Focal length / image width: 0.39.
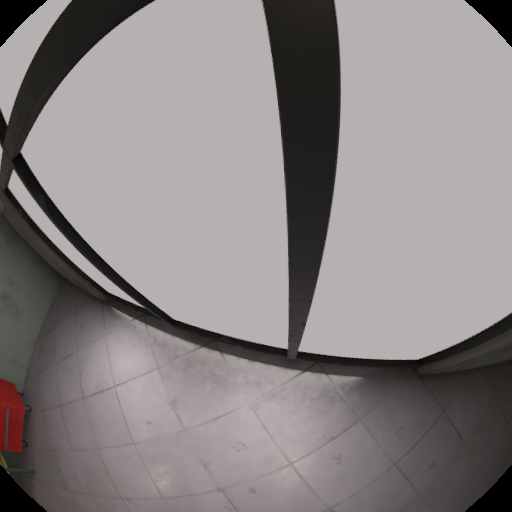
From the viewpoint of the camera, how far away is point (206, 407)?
2.605ft

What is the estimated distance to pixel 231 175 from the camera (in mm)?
203

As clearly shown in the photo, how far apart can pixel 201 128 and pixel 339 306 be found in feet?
1.302

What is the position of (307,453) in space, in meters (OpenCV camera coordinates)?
(0.244, 0.935, 0.585)

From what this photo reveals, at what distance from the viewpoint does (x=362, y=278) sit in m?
0.288

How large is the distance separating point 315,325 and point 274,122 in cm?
50.8

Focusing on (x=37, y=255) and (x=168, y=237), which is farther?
(x=37, y=255)

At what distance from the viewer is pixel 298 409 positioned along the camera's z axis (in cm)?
74.2

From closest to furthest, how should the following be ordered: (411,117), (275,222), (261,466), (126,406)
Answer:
(411,117), (275,222), (261,466), (126,406)

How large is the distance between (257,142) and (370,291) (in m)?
0.303

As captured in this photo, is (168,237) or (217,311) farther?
(217,311)

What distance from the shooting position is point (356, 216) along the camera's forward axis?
20.1cm

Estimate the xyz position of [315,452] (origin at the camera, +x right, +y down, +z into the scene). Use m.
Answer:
(0.282, 0.931, 0.581)

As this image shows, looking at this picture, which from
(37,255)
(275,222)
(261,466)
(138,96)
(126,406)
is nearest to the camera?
(138,96)

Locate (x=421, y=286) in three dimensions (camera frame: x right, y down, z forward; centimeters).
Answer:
(28.8, 5.3, 25.9)

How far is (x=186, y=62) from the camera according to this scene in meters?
0.105

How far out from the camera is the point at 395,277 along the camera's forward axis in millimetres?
262

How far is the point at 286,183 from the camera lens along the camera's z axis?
150mm

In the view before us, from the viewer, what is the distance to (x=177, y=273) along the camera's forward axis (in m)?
0.468

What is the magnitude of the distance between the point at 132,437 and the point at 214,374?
72.7 centimetres

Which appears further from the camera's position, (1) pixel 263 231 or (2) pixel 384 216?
(1) pixel 263 231

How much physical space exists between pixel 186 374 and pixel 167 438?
0.425 m

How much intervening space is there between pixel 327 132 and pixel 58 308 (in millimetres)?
2512
